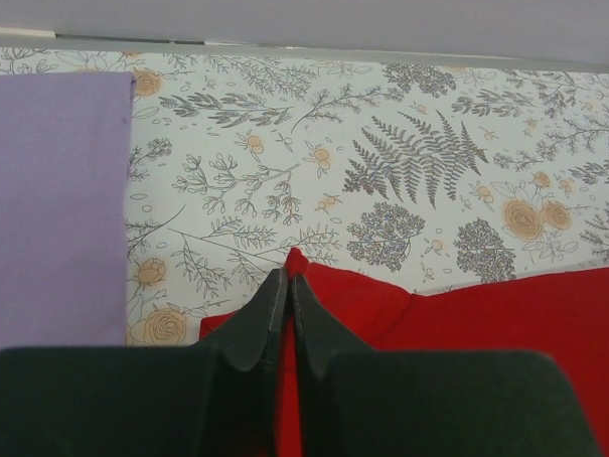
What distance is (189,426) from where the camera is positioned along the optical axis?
2.9cm

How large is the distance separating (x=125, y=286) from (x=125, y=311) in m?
0.015

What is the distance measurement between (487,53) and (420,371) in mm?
531

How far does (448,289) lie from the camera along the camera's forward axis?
315 millimetres

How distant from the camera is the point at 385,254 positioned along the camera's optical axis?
314mm

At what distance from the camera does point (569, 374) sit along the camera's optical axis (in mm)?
305

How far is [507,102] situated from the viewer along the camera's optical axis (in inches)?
16.66

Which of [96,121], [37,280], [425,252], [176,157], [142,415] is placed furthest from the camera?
[425,252]

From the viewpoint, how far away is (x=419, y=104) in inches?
15.35

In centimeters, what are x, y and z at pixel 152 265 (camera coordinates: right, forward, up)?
(-10.4, 26.6, -2.5)

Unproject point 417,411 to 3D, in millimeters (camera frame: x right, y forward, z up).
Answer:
(9, 30, -14)

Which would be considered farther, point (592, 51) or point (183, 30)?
point (592, 51)

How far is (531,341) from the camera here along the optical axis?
1.015 ft

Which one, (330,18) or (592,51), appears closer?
(330,18)

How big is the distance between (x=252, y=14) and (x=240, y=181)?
17.0 centimetres

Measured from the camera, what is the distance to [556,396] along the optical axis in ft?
0.104

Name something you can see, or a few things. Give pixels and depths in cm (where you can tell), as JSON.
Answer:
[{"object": "small red peak", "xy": [297, 260]}, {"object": "lavender t-shirt", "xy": [47, 209], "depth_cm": 23.9}]

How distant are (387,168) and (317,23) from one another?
16.3 cm
